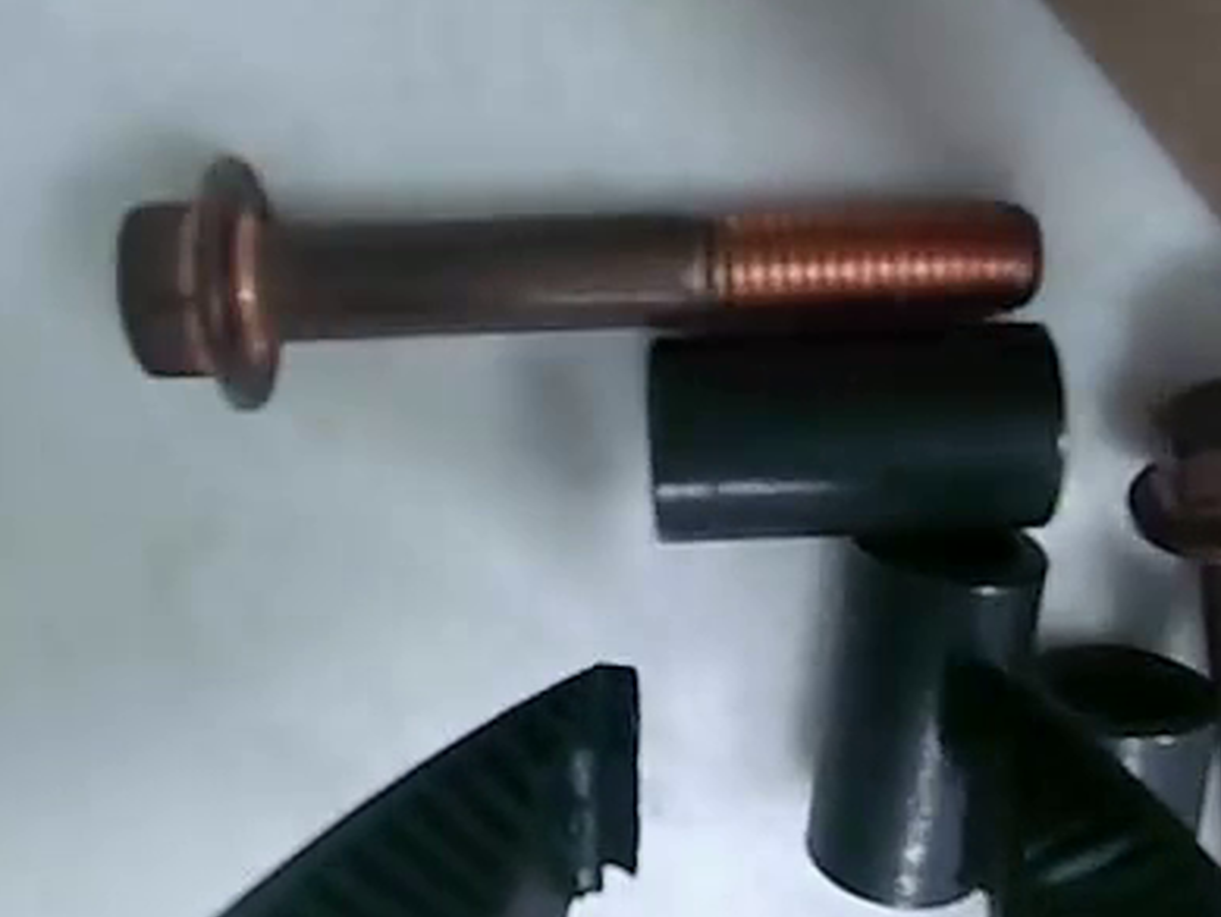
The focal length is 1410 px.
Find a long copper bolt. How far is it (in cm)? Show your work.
Position in the image: (566, 281)
Edges: (118, 277), (968, 323)
Span in the image = sqrt((968 - 118)**2 + (323 - 277)**2) = 851 px
Actual span ~ 6.6 cm
Depth = focal length * actual span / span in the image = 1410 * 6.6 / 851 = 10.9 cm
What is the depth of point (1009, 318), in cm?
11.8
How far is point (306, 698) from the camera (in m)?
0.14
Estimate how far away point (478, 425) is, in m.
0.12
